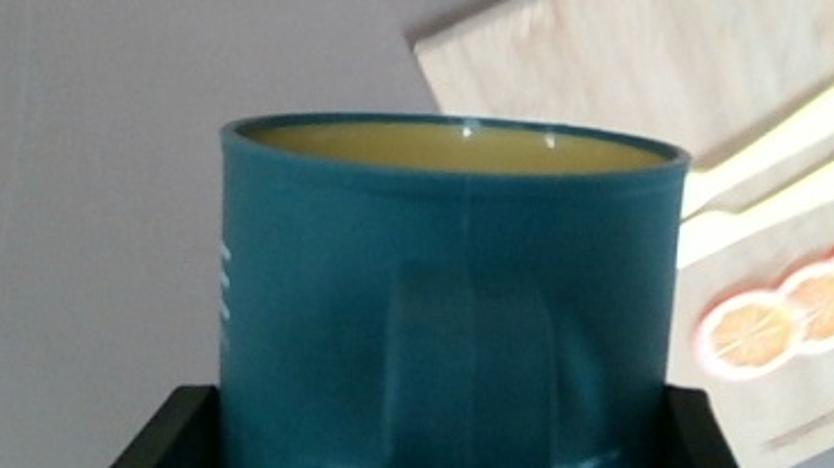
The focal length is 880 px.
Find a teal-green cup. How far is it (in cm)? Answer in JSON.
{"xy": [448, 289], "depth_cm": 10.6}
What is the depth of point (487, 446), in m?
0.103
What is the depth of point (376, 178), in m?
0.107
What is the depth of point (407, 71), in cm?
40.9
